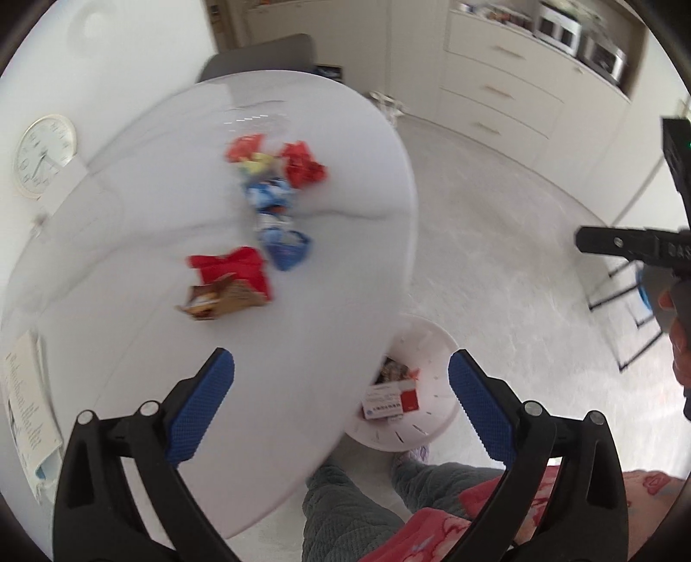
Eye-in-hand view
Prompt: distance from the white oval table at (130, 208) to the brown carton at (220, 298)?
[1] 7.7 centimeters [2] 21.0 centimeters [3] 34.6 centimeters [4] 12.7 centimeters
Response: 3

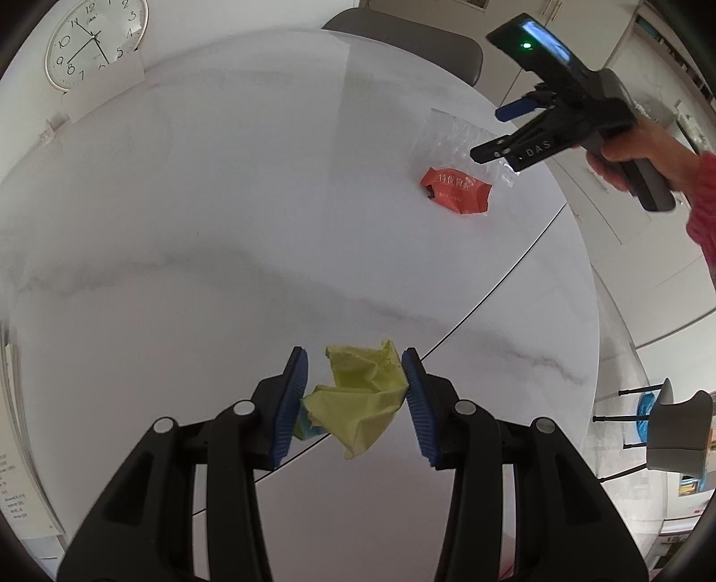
Prompt: distance from the red snack packet at (456, 190) to the white marble table at (223, 223)?
[1] 39.7 centimeters [2] 22.1 centimeters
Response: 2

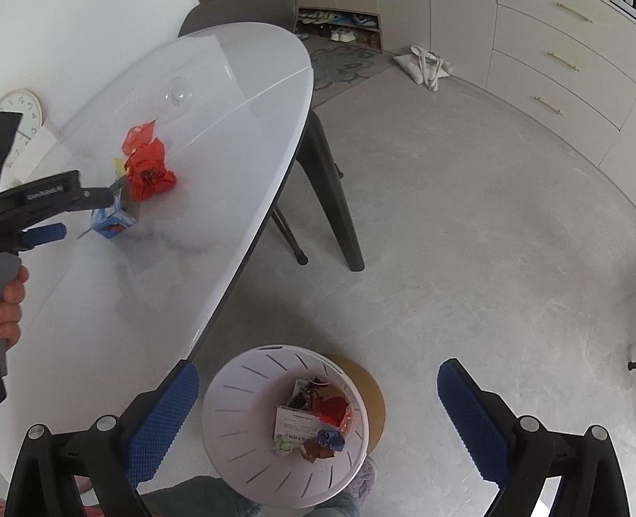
Prompt: distance from the surface at (143, 296) to the bin at (243, 423)?
[1] 72.5 centimeters [2] 35.0 centimeters [3] 16.9 centimeters [4] 8.1 centimeters
Response: 2

